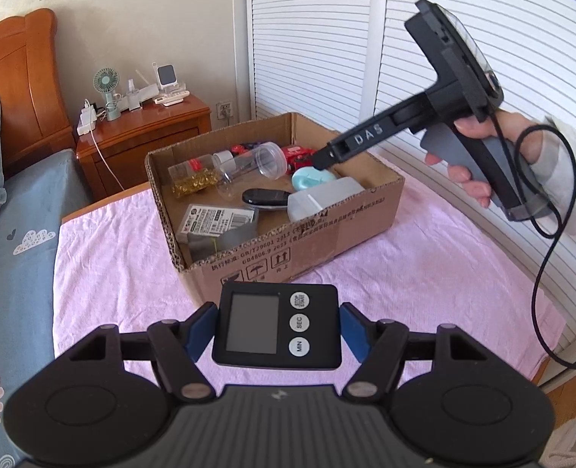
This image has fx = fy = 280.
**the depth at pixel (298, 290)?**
approx. 15.3cm

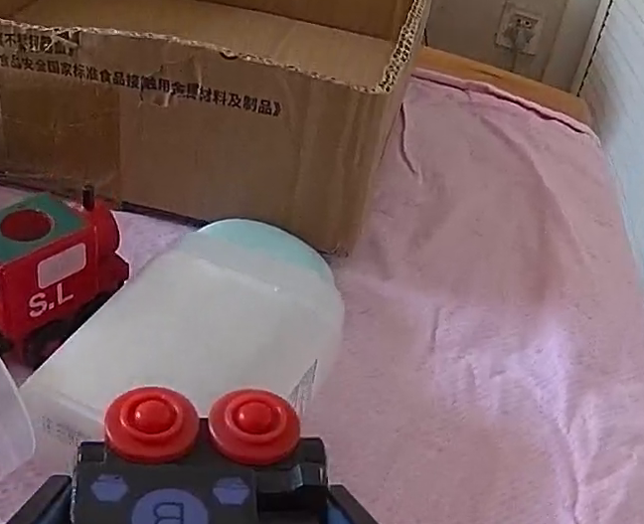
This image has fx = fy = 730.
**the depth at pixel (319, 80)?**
approx. 25.4cm

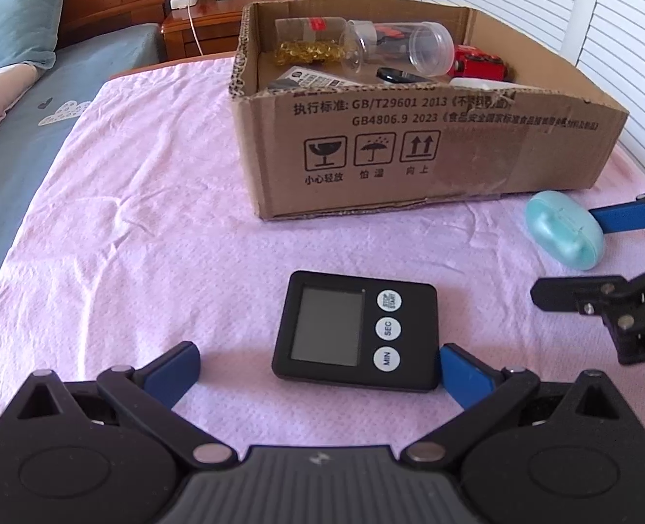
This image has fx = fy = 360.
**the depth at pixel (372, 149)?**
approx. 17.0cm

